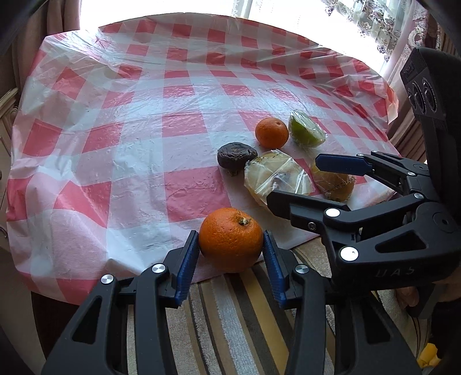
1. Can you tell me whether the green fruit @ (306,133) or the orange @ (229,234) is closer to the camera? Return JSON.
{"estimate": "orange"}
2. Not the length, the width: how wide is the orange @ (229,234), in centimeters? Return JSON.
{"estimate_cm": 4}
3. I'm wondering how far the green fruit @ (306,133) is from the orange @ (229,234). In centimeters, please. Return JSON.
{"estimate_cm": 17}
